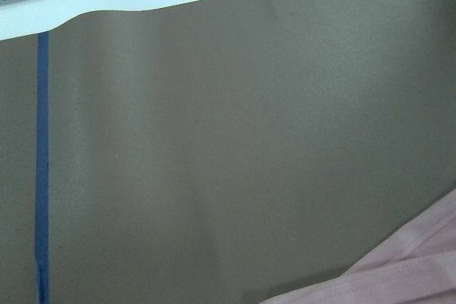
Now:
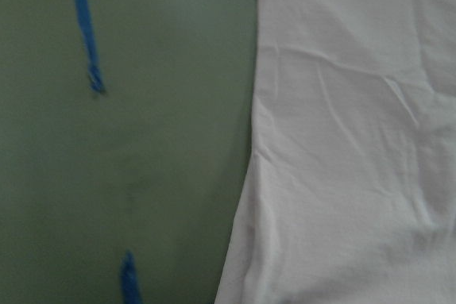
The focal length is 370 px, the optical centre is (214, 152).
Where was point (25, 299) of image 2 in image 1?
out of view
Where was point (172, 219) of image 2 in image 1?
out of view
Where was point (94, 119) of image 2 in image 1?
out of view
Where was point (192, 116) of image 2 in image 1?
out of view
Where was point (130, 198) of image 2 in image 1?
out of view
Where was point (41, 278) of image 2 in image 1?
out of view
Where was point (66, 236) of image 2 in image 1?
out of view
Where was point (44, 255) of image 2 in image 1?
out of view
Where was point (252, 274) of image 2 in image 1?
out of view
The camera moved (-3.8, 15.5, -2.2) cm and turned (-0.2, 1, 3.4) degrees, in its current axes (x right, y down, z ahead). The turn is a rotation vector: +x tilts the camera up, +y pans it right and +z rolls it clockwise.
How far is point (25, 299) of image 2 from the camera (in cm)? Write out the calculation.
Same point in image 1: out of view, so can't triangulate
Estimated depth ~ 21.7 cm
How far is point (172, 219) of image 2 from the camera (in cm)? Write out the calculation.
Same point in image 1: out of view, so can't triangulate
Estimated depth ~ 22.5 cm
